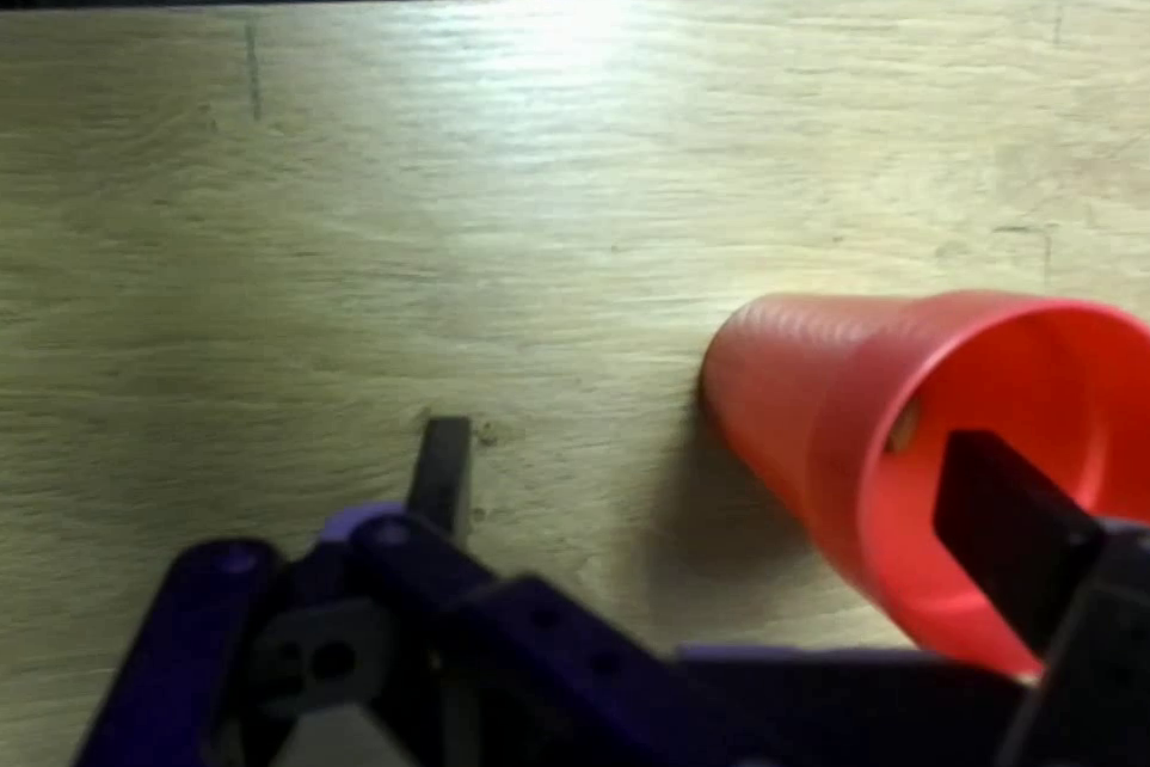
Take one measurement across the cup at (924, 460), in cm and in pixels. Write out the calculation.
Real size ≈ 7.1 cm
Edges: (821, 550), (1104, 305)
Apparent size = √((1104 - 821)² + (550 - 305)²) = 374 px
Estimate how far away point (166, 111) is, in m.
0.231
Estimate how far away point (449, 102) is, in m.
0.242
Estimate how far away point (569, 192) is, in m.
0.251
